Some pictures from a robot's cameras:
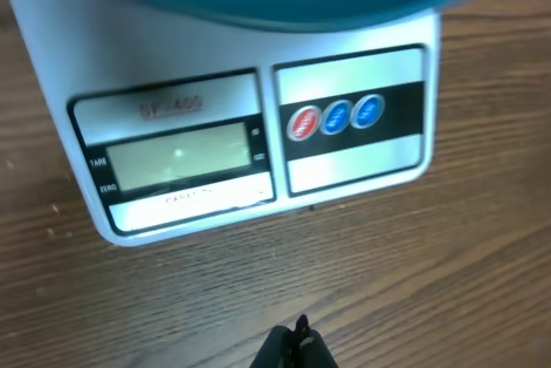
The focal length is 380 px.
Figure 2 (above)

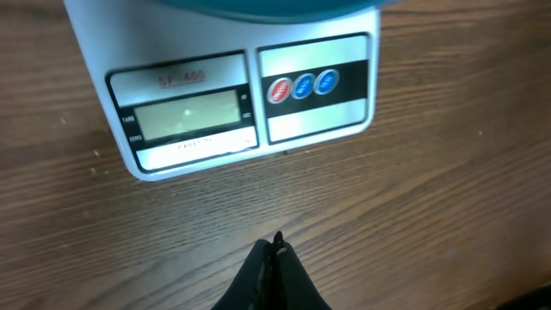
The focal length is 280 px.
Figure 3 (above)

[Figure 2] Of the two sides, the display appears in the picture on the left.
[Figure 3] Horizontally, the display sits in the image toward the left.
